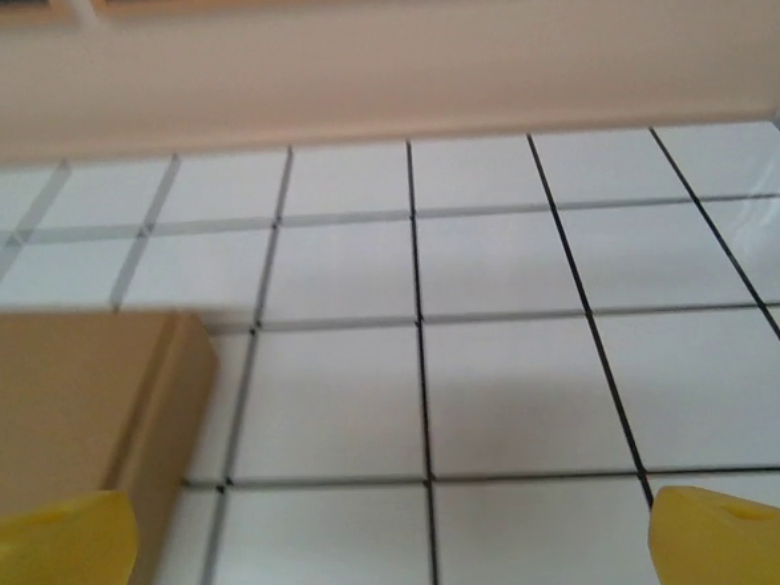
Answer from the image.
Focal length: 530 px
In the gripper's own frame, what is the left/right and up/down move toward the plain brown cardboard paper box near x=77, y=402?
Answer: 13.6 centimeters left; 6.1 centimeters down.
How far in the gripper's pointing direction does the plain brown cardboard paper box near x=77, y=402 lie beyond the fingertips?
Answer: 12.2 centimeters.
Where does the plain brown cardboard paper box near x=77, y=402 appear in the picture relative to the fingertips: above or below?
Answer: Above.
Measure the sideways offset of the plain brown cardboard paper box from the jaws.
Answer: 13.6 centimeters left.
